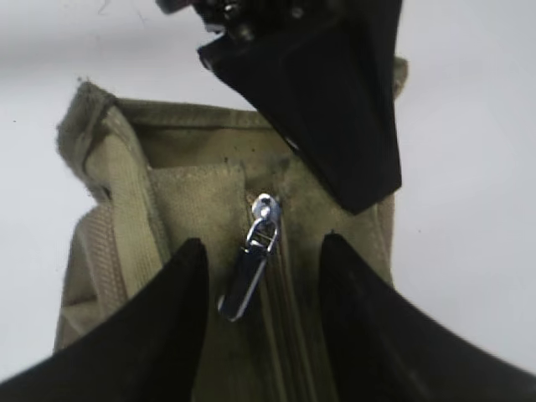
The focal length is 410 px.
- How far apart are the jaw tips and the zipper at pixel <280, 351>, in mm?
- The zipper at pixel <280, 351> is 25 millimetres away.
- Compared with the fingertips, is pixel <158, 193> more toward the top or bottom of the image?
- Pixel <158, 193> is closer to the top edge than the fingertips.
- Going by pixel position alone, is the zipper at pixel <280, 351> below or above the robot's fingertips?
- In the image, the zipper at pixel <280, 351> is below the robot's fingertips.
